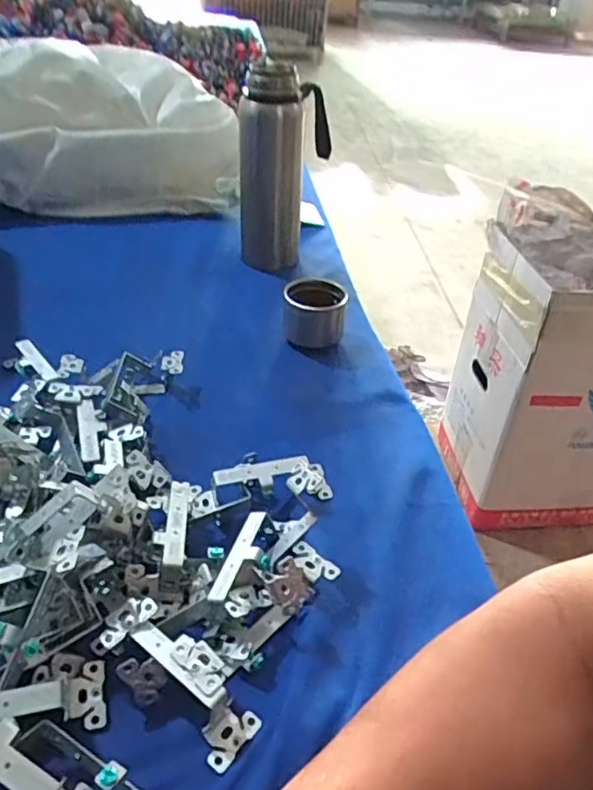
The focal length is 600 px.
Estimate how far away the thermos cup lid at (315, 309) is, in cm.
60.5
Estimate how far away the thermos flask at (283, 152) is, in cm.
72.1
